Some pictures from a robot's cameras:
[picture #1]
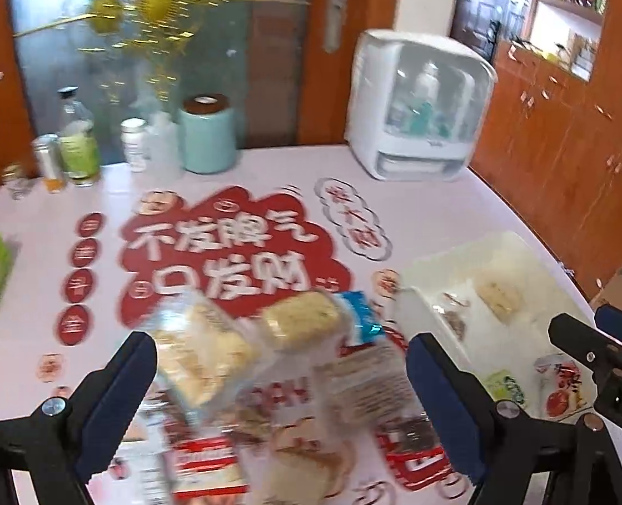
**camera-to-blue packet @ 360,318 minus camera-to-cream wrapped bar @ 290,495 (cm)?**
13.7

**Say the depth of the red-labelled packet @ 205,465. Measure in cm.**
26.0

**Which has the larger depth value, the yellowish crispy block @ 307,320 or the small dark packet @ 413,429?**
yellowish crispy block

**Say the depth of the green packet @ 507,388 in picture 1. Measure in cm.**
34.5

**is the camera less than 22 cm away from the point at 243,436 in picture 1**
No.

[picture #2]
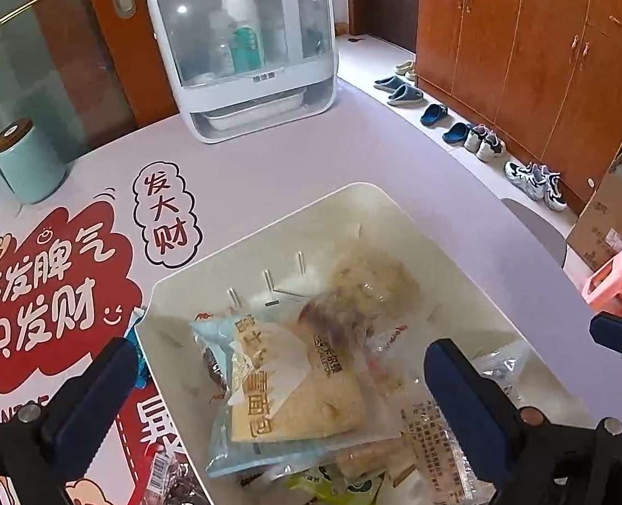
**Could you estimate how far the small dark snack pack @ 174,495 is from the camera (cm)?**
21.9

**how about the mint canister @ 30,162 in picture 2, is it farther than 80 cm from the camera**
No.

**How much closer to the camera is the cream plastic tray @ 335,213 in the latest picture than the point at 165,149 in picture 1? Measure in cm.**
23.1

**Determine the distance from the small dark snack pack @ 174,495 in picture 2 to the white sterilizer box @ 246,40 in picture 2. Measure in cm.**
53.8

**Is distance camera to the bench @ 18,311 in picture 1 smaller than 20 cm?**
No.

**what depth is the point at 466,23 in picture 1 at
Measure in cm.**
230.1

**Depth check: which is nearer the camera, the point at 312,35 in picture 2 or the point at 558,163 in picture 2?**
point at 312,35 in picture 2

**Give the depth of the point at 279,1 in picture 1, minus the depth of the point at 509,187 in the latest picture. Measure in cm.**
-90.1

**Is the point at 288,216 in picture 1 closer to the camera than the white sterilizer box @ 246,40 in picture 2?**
No.

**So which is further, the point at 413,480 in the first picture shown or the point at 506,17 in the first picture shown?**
point at 506,17 in the first picture shown

